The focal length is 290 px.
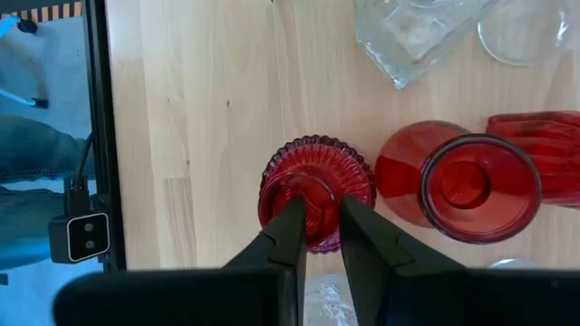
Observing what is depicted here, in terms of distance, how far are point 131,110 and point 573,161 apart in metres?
0.36

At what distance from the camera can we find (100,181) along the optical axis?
332mm

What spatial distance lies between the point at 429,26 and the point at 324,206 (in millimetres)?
174

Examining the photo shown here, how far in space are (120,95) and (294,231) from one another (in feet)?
1.09

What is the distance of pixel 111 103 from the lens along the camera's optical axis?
335mm

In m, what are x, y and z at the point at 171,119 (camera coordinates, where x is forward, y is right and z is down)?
(0.312, -0.124, -0.046)

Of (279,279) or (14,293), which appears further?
(14,293)

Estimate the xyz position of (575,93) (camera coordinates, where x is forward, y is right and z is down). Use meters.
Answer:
(0.192, 0.189, -0.045)

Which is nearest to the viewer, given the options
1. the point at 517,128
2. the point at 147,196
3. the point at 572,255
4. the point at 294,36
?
the point at 517,128

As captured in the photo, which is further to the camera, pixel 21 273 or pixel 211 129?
pixel 21 273

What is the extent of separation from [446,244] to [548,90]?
12.4cm

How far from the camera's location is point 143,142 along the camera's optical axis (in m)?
0.32

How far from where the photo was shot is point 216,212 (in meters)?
0.30

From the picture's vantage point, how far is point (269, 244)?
68 mm

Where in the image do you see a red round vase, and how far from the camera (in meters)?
[458, 184], 0.123 meters

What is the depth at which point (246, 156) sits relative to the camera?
289mm

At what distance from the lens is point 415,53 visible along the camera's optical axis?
0.684 ft

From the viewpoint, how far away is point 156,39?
314mm
